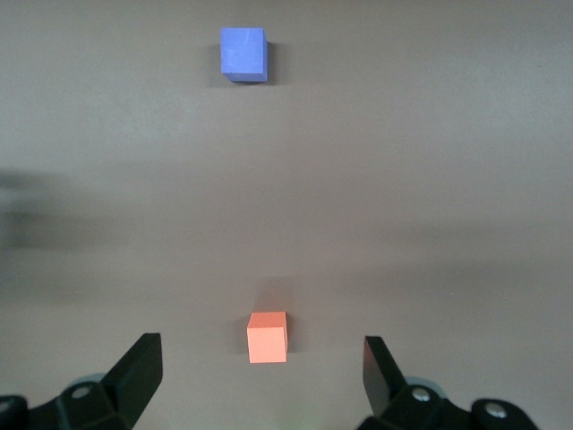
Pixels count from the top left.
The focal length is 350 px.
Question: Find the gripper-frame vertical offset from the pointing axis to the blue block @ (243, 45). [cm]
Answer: up: 26.1

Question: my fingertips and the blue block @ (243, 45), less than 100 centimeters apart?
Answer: yes

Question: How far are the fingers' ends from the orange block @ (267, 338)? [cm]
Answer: 42.8

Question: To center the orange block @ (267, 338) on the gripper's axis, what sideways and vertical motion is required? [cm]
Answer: left: 2.1, down: 18.6

